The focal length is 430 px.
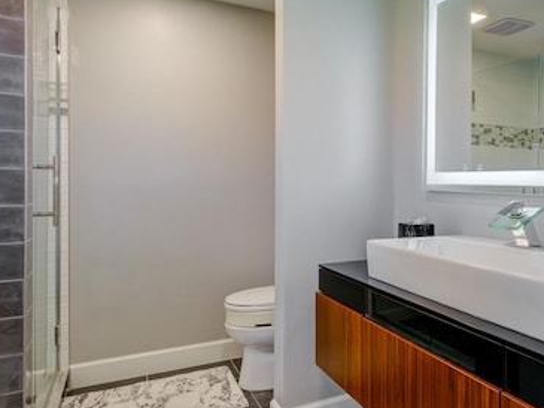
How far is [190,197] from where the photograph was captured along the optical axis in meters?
2.88

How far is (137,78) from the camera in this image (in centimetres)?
273

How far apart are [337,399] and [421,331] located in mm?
1036

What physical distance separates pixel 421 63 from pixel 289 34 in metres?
0.66

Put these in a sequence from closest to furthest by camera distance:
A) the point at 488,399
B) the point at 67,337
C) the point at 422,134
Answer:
the point at 488,399 < the point at 422,134 < the point at 67,337

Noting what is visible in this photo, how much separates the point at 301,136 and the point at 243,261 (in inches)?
49.9

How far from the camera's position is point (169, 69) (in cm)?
279

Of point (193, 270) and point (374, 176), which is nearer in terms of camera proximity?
point (374, 176)

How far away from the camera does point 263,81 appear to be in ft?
9.75

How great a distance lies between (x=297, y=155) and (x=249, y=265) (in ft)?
4.06

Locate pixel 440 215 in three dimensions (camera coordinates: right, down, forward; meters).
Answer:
(0.80, 0.05, 1.92)

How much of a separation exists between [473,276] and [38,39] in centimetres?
193

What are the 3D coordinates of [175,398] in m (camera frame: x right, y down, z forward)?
(-0.50, 1.05, 2.51)

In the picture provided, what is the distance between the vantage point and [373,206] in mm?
2184

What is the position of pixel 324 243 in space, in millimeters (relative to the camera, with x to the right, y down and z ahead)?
(265, 190, 2085)

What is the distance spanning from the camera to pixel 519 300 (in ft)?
3.20

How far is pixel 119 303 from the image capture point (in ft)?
9.14

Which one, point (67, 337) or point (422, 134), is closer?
point (422, 134)

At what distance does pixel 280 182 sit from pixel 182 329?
1399mm

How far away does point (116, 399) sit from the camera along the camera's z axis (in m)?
2.54

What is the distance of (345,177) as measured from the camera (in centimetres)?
211

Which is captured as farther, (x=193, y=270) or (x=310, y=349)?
(x=193, y=270)

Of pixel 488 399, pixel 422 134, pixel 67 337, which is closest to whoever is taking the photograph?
pixel 488 399
